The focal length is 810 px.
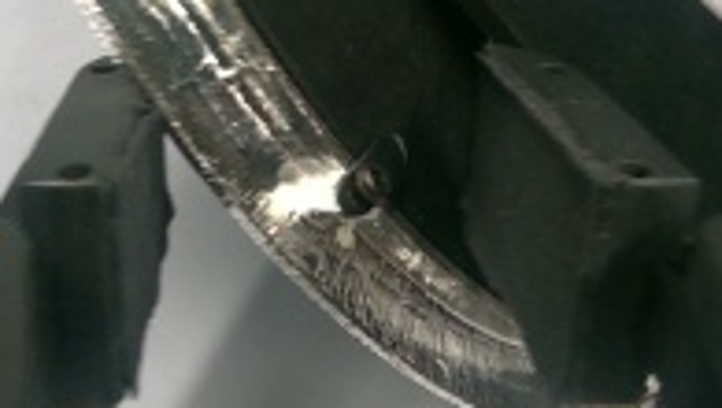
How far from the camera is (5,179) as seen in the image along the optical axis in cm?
14.5

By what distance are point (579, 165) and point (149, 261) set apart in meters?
0.046

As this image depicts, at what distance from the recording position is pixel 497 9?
111 millimetres

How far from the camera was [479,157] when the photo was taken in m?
0.105

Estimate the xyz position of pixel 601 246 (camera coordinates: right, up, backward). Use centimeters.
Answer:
(2.3, -0.4, -8.0)

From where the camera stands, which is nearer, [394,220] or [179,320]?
[394,220]

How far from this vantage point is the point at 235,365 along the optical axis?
0.461 ft

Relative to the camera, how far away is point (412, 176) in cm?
10.2

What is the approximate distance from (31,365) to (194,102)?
3.6cm

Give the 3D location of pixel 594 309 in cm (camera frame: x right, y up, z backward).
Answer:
(2.3, -1.0, -8.3)

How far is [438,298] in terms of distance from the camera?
10.2 centimetres

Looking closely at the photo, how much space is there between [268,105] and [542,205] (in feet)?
0.104

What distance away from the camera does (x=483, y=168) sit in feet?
0.337

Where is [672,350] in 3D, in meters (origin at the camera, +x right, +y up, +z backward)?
(0.029, -0.013, -0.080)

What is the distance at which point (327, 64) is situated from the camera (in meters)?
0.095

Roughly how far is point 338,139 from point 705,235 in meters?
0.039

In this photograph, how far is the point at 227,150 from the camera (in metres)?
0.089

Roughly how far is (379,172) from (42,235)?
4.1 cm

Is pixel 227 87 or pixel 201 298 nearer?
pixel 227 87

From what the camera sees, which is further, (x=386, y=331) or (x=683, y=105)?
(x=683, y=105)

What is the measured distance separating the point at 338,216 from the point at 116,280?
28 mm
